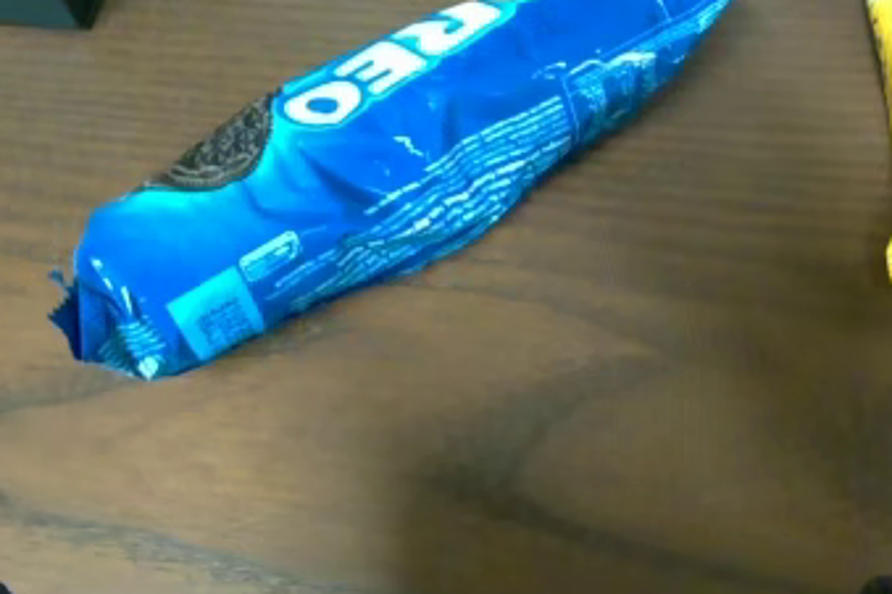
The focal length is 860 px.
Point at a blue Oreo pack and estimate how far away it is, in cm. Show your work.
Position in the image: (369, 166)
Endpoints: (360, 50), (459, 248)
Size in the image = √((459 - 360)² + (248 - 50)²) = 221 px
Actual size ≈ 5.3 cm
Distance = focal length × actual size / size in the image = 860 × 5.3 / 221 = 20.6 cm
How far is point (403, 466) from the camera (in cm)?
20.2
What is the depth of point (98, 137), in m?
0.243
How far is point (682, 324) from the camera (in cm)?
21.1
